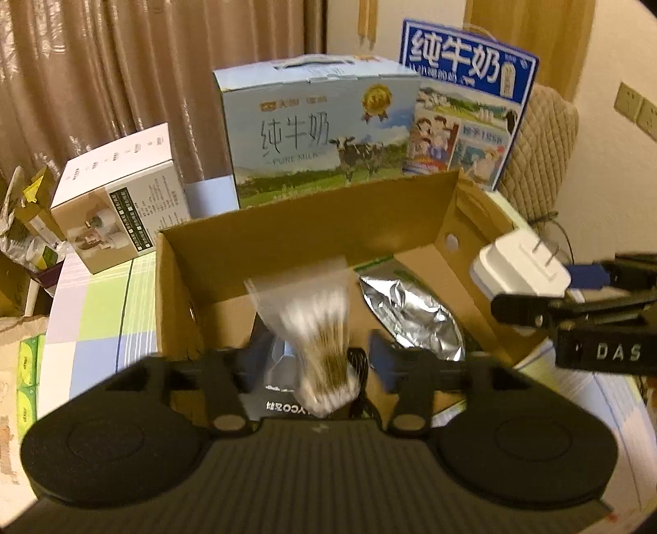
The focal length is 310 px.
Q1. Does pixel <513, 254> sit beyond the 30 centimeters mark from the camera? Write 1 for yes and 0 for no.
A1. 0

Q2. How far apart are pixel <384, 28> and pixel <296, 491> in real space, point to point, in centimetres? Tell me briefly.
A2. The 3D distance between pixel <384, 28> and pixel <296, 491> comes to 88 centimeters.

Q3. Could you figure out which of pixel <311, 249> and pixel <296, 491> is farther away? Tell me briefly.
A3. Looking at pixel <311, 249> and pixel <296, 491>, the one further back is pixel <311, 249>.

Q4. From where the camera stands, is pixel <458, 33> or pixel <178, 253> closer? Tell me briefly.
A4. In the depth comparison of pixel <458, 33> and pixel <178, 253>, the closer one is pixel <178, 253>.

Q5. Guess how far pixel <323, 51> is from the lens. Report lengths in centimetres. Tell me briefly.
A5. Relative to the camera, pixel <323, 51> sits at a depth of 103 centimeters.

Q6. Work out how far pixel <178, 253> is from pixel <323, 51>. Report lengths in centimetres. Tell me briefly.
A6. The 3D distance between pixel <178, 253> and pixel <323, 51> comes to 114 centimeters.

